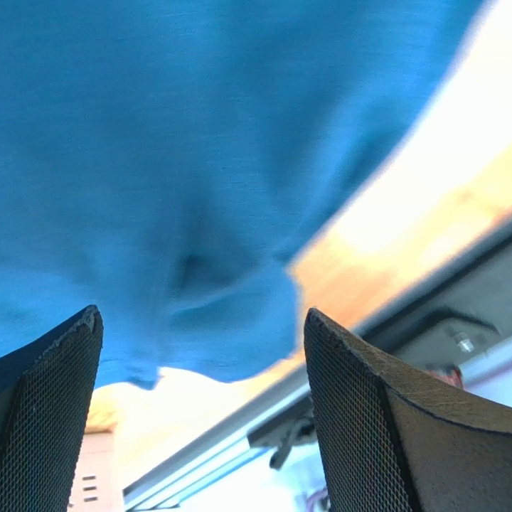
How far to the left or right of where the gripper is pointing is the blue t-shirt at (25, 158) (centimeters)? left: 5.2 cm
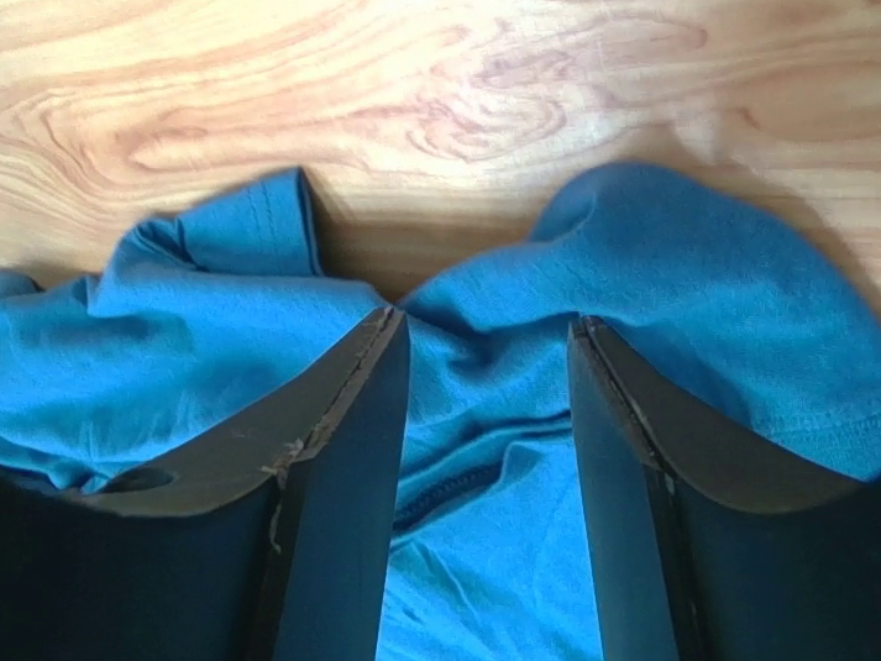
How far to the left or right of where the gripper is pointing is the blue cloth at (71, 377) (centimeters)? left: 17.1 cm
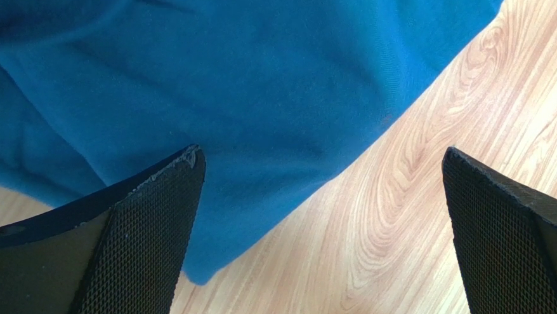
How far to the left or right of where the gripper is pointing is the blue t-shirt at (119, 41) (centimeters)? left: 7.4 cm
